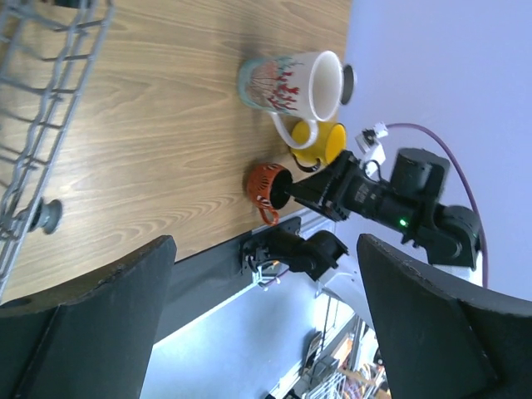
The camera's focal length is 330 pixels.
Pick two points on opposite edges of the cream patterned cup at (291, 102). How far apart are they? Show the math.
Actual span ~ 13.7 cm
Edges: (253, 107), (341, 96)
Span in the image = sqrt((341 - 253)**2 + (107 - 96)**2) = 89 px
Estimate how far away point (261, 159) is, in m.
0.599
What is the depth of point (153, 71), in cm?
38.8
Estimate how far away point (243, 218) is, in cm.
60.1
